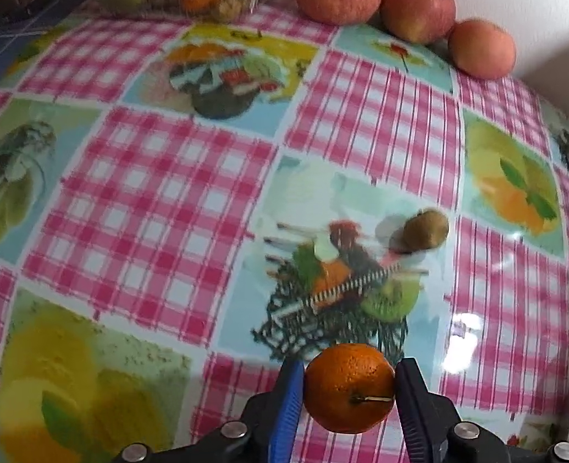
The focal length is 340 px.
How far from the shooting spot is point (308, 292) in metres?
0.176

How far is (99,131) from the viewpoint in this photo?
0.201 m

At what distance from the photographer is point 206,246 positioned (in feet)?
0.588

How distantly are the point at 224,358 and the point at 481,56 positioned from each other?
346 millimetres

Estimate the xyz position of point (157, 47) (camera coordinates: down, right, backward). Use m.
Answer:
(-0.155, -0.112, -0.241)

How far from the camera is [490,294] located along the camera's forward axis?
0.190m

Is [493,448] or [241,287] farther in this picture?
[241,287]

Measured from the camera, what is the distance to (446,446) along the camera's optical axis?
2.41 inches

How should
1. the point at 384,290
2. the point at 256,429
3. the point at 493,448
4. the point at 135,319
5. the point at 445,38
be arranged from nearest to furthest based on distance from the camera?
the point at 493,448, the point at 256,429, the point at 135,319, the point at 384,290, the point at 445,38

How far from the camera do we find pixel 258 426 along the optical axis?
75 millimetres

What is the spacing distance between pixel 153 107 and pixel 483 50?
11.87 inches

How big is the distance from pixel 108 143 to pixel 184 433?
0.584ft

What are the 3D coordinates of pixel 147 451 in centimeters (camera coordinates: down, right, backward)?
(5.0, -3.6, -6.4)

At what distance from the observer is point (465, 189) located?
8.73 inches

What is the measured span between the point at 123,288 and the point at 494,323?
8.81 inches

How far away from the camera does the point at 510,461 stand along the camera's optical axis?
4.8 cm

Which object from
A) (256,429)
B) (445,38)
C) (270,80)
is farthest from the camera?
(445,38)

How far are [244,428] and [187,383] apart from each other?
0.284 ft

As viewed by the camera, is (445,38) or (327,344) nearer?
(327,344)

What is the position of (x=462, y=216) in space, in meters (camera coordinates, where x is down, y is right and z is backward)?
(-0.013, 0.123, -0.212)

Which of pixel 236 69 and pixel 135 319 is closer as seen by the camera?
pixel 135 319

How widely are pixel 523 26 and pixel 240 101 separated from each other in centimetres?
33.9

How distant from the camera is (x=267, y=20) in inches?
11.06
